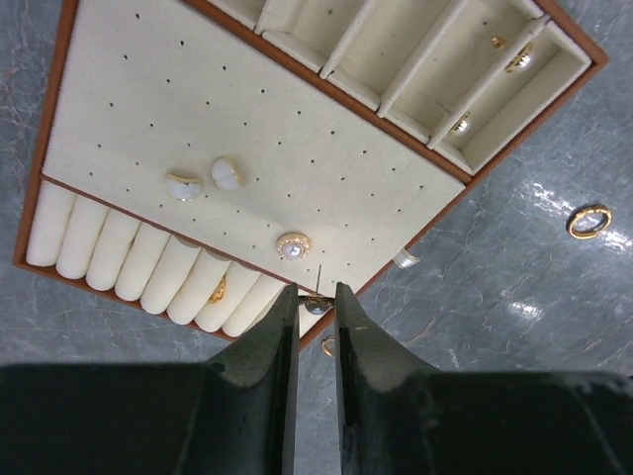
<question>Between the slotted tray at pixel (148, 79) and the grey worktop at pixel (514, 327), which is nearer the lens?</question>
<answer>slotted tray</answer>
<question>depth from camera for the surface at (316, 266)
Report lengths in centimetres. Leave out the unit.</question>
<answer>18.9</answer>
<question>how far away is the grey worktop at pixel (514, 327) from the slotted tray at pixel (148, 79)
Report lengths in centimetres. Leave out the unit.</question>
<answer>25.4</answer>
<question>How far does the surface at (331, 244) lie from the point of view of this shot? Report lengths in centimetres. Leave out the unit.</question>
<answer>18.0</answer>
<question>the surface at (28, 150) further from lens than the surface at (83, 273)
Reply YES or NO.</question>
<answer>NO.</answer>
